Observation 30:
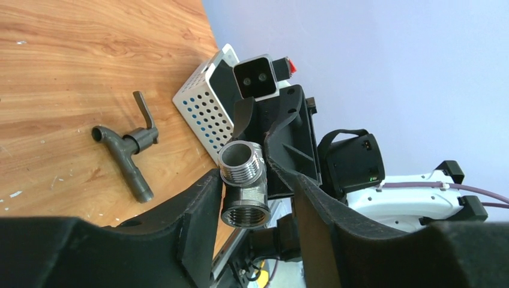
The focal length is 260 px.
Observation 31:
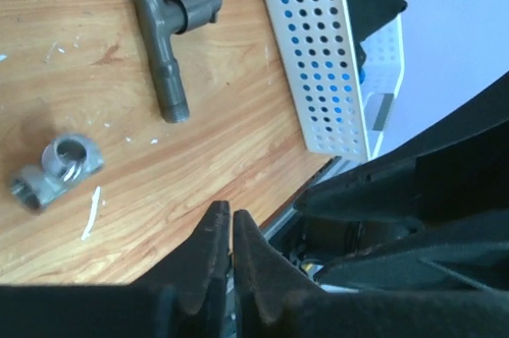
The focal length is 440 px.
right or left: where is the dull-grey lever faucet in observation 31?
left

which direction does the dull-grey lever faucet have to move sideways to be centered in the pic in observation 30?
right

